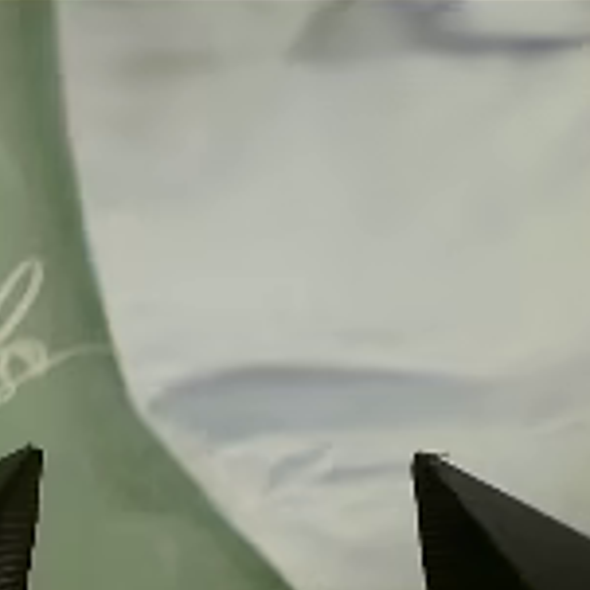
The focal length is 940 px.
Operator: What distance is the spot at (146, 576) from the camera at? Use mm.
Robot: 295
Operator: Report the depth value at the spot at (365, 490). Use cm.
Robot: 30.4
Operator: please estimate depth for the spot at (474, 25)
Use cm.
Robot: 22.2
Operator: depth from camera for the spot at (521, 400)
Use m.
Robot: 0.303
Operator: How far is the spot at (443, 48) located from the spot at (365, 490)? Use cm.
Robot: 14.6
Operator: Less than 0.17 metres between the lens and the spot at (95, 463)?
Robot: No.
